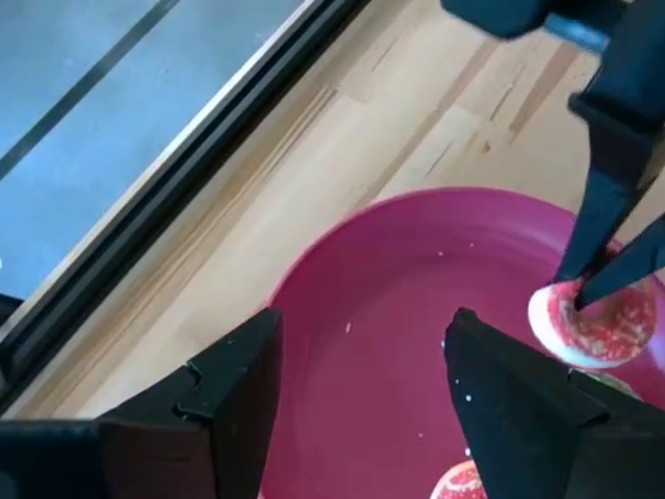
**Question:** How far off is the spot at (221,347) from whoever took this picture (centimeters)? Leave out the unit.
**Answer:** 8.2

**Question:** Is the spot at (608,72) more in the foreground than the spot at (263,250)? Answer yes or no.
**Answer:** yes

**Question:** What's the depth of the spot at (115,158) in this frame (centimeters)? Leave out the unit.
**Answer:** 141.5

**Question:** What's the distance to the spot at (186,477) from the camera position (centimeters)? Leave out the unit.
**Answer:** 5.1

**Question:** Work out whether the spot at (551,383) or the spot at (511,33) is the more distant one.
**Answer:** spot at (511,33)

